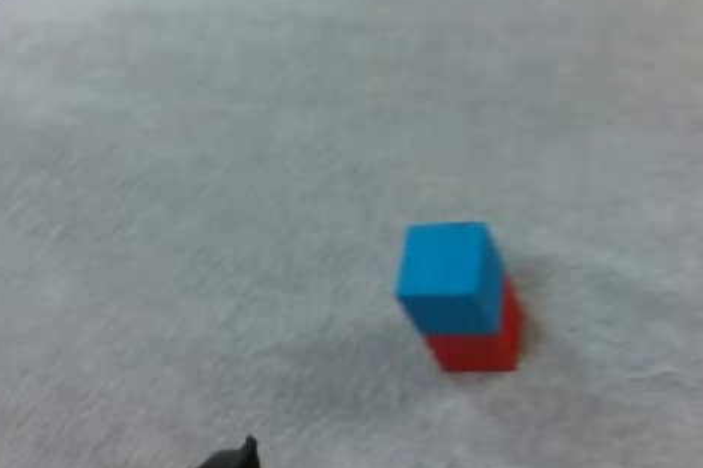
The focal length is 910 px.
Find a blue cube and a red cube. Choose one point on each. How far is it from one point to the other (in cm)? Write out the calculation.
Blue cube: at (449, 276), depth ~ 41.8 cm
Red cube: at (483, 343), depth ~ 44.9 cm
Gap across the image ~ 3.8 cm
Depth gap = 44.9 - 41.8 = 3.1 cm
Straight-line distance = sqrt(gap across the image**2 + depth gap**2) = sqrt(3.8**2 + 3.1**2) = 4.9 cm
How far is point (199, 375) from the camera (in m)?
0.52
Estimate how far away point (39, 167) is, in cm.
65.8
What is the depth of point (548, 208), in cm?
52.2
